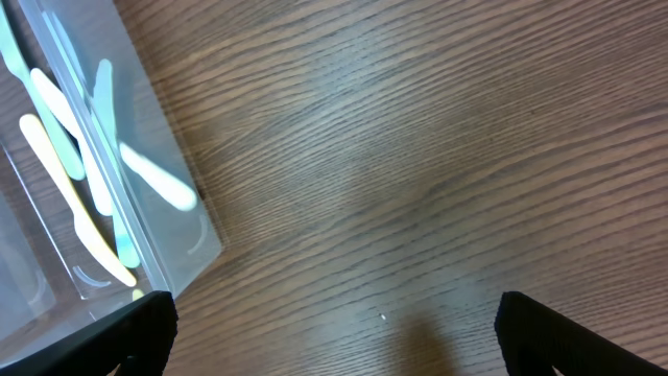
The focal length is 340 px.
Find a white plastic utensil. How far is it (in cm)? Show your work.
Position in the image: (33, 131)
Edge pixels: (21, 117), (122, 283)
Span in the image = √((122 − 21)² + (283 − 117)²) = 194 px
Physical span ≈ 17.0 cm
Distance = focal length × physical span / span in the image = 340 × 17.0 / 194 = 29.8 cm
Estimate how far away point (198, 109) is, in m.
0.278
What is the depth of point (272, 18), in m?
0.257
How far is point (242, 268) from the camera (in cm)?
29.6
